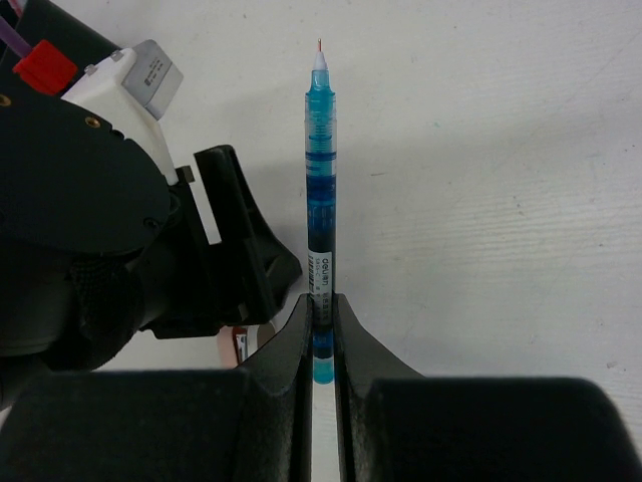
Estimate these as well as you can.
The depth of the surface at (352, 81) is 30.3cm.
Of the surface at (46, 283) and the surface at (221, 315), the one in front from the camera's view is the surface at (46, 283).
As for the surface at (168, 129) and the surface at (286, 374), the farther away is the surface at (168, 129).
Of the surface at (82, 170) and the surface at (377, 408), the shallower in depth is the surface at (377, 408).
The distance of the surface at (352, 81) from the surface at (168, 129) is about 19.8cm.
